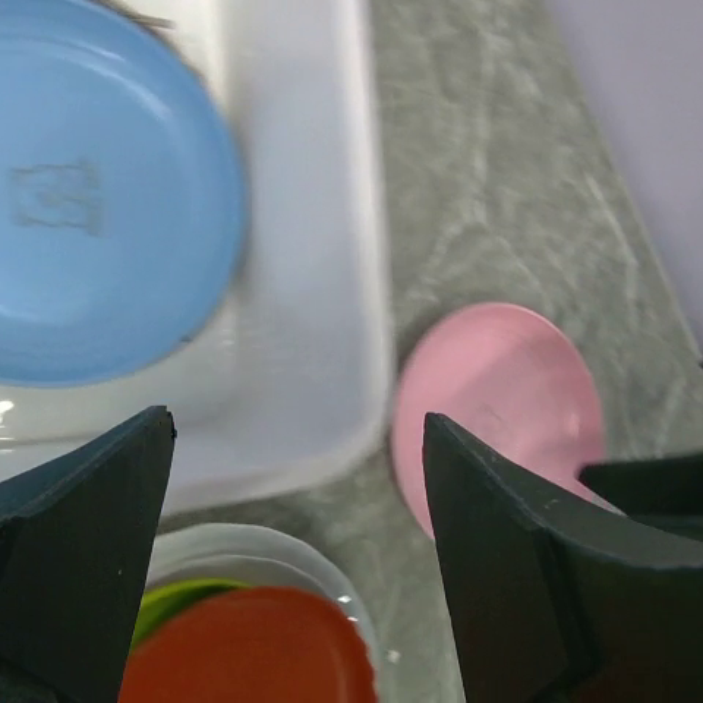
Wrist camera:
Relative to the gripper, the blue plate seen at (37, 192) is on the left.
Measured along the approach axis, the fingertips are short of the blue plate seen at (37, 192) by 17.8 centimeters.
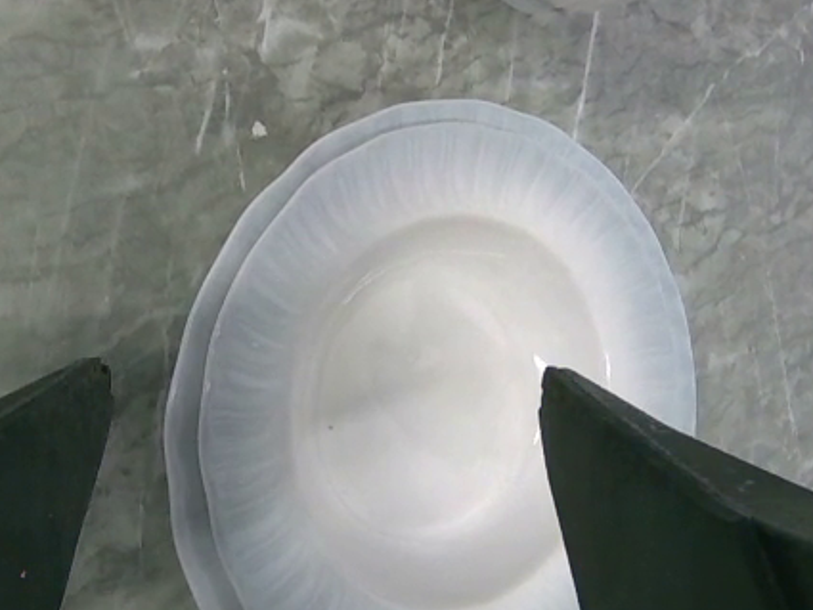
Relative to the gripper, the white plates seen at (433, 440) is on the right.
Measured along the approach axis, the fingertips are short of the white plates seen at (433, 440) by 4.5 centimeters.
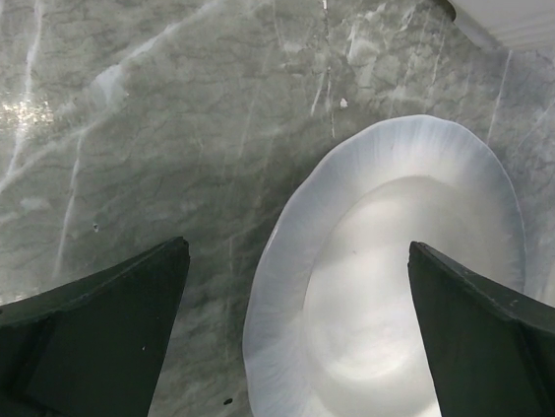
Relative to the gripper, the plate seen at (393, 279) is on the right.
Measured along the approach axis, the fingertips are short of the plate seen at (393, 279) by 3.8 centimeters.
